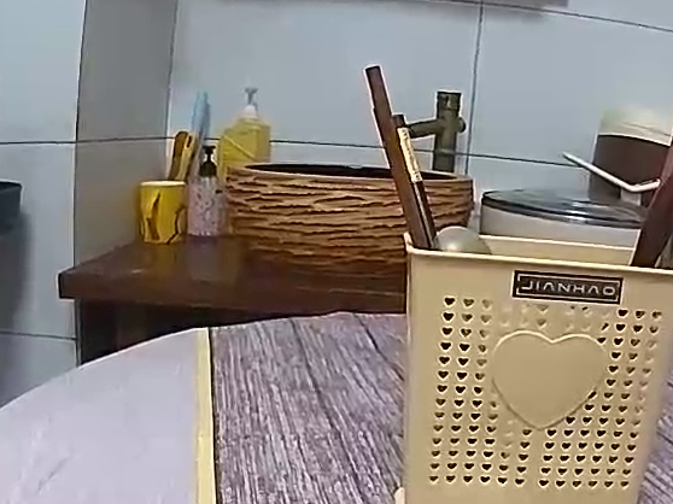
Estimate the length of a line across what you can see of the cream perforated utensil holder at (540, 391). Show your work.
Real size ~ 13.4 cm
Edge pixels: (405, 387), (664, 400)
Apparent size = sqrt((664 - 405)**2 + (400 - 387)**2) = 259 px
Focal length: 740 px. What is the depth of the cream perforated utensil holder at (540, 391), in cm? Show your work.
Depth = focal length * real size / apparent size = 740 * 13.4 / 259 = 38.3 cm
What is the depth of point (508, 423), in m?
0.369
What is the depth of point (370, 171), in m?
1.303
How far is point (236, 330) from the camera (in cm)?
68.8
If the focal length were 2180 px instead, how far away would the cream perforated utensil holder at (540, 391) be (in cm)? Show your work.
Depth = focal length * real size / apparent size = 2180 * 13.4 / 259 = 112.8 cm
